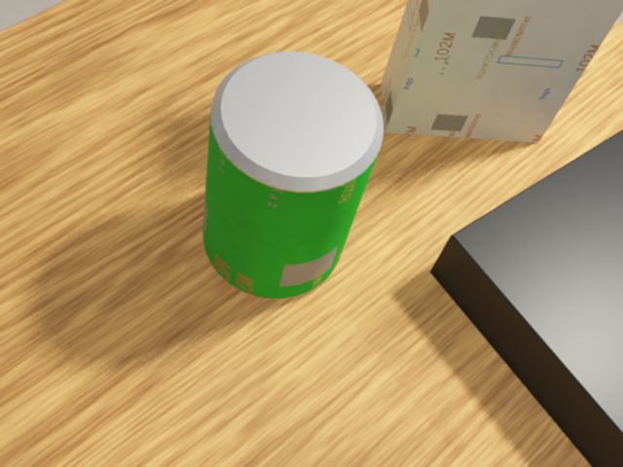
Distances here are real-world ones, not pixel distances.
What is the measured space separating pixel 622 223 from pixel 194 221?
0.223m

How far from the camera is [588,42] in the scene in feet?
1.421

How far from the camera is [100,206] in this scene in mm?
445

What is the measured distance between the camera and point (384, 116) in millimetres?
500

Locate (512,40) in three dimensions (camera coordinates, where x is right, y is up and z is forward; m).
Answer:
(0.102, 0.098, 0.430)

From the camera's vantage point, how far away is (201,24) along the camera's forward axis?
1.699ft

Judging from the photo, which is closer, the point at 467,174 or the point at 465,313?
the point at 465,313

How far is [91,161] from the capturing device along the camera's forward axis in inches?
18.01

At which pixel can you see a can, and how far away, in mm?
[286, 170], 340 mm

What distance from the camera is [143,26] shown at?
0.510m

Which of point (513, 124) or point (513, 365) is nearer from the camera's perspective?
point (513, 365)

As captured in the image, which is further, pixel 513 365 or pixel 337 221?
pixel 513 365

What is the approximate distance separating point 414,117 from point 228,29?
0.129m

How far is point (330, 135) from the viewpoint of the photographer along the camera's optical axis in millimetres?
352

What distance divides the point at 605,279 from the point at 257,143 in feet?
0.632

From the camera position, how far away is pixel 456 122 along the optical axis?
0.489 meters

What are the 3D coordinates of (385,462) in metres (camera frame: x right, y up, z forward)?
(0.035, -0.108, 0.399)
